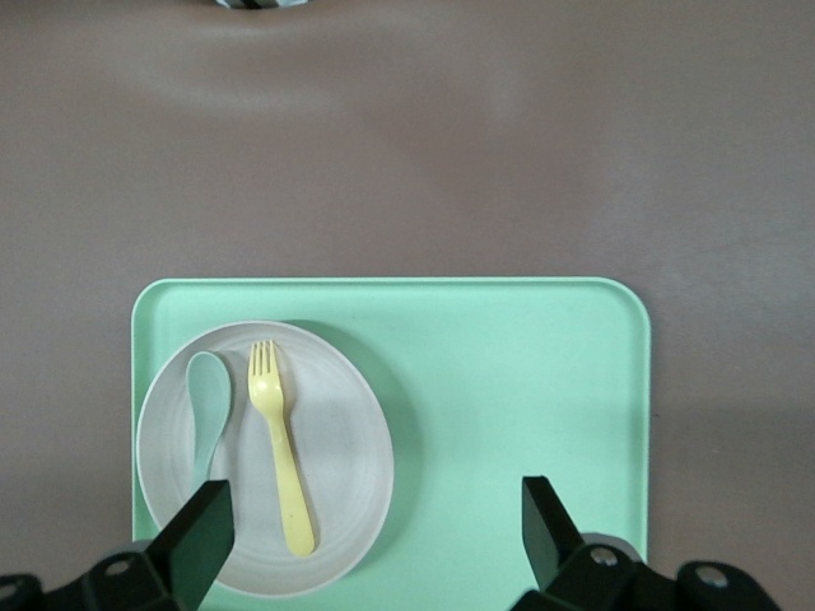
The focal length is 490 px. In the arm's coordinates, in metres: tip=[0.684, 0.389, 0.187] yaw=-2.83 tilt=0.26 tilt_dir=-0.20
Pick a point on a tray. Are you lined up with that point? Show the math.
Tray: at (508, 381)
Going straight down, the gripper lands at: (452, 395)
Offset right in the picture ~ 0.038 m
Offset up in the picture ~ 0.011 m
Picture right, in the arm's axes = (cos(yaw), sin(yaw)) = (cos(-2.83), sin(-2.83)) = (-0.952, -0.307)
Picture up, in the arm's axes = (-sin(yaw), cos(yaw)) = (0.307, -0.952)
Move = offset right * picture right + offset up * picture up = 0.038 * (-0.952, -0.307) + 0.011 * (0.307, -0.952) = (-0.033, -0.022) m
Target = tip + move = (0.684, 0.389) + (-0.033, -0.022) = (0.651, 0.367) m
Distance to move = sqrt((-0.033)**2 + (-0.022)**2) = 0.040 m
Lined up (within 0.02 m)? 0.040 >= 0.02, so no
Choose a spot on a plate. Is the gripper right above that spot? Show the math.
Plate: at (344, 446)
Going straight down, the gripper lands at: (452, 395)
Offset right in the picture ~ -0.079 m
Offset up in the picture ~ -0.037 m
Picture right, in the arm's axes = (cos(yaw), sin(yaw)) = (cos(-2.83), sin(-2.83)) = (-0.952, -0.307)
Picture up, in the arm's axes = (-sin(yaw), cos(yaw)) = (0.307, -0.952)
Move = offset right * picture right + offset up * picture up = -0.079 * (-0.952, -0.307) + (-0.037) * (0.307, -0.952) = (0.064, 0.059) m
Target = tip + move = (0.684, 0.389) + (0.064, 0.059) = (0.748, 0.448) m
Distance to move = sqrt(0.064**2 + 0.059**2) = 0.087 m
Lined up (within 0.02 m)? 0.087 >= 0.02, so no
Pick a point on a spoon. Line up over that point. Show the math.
Spoon: at (206, 414)
Going straight down, the gripper lands at: (452, 395)
Offset right in the picture ~ -0.190 m
Offset up in the picture ~ -0.018 m
Picture right, in the arm's axes = (cos(yaw), sin(yaw)) = (cos(-2.83), sin(-2.83)) = (-0.952, -0.307)
Picture up, in the arm's axes = (-sin(yaw), cos(yaw)) = (0.307, -0.952)
Move = offset right * picture right + offset up * picture up = -0.190 * (-0.952, -0.307) + (-0.018) * (0.307, -0.952) = (0.175, 0.075) m
Target = tip + move = (0.684, 0.389) + (0.175, 0.075) = (0.859, 0.464) m
Distance to move = sqrt(0.175**2 + 0.075**2) = 0.190 m
Lined up before the move (within 0.02 m)? 0.190 >= 0.02, so no
